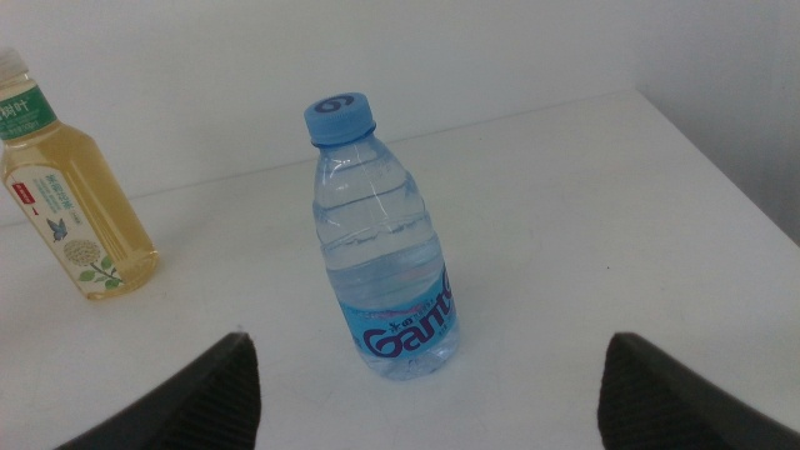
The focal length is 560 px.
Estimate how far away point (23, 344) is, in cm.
45.6
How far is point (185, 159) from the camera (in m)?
0.657
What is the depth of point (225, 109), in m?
0.624
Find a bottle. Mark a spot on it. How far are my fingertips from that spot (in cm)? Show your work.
Where the fingertips would meet: at (426, 380), depth ≈ 11.9 cm
Bottle: at (379, 239), depth ≈ 28.4 cm
Forward = object depth - fingertip depth = 28.4 - 11.9 = 16.5 cm
Right of the fingertips ≈ -1.4 cm
Down from the fingertips ≈ -2.6 cm
Total distance = √(forward² + right² + down²) = √(16.5² + (-1.4)² + (-2.6)²) = 16.8 cm
